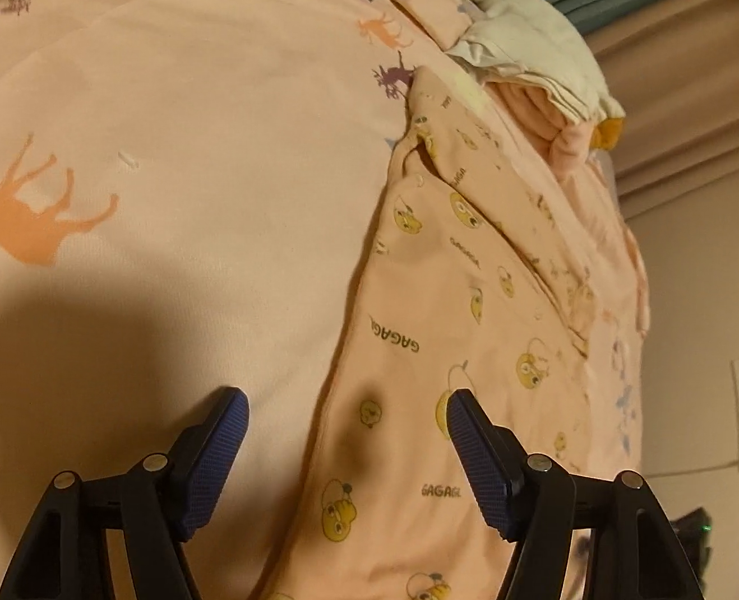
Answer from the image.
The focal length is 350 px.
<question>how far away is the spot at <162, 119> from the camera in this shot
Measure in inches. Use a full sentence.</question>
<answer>The depth of the spot at <162, 119> is 4.9in.</answer>
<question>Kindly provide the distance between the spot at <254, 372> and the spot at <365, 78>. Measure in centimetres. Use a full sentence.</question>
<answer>The segment joining the spot at <254, 372> and the spot at <365, 78> has a length of 25.0cm.</answer>
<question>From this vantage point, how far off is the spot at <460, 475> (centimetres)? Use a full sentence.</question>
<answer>The camera sees the spot at <460, 475> at a depth of 18.3cm.</answer>
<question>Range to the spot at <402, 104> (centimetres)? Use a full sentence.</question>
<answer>The camera sees the spot at <402, 104> at a depth of 27.5cm.</answer>
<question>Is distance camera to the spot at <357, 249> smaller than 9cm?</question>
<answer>nope</answer>
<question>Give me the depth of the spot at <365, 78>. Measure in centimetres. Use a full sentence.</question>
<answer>From the lens, the spot at <365, 78> is about 24.9cm away.</answer>
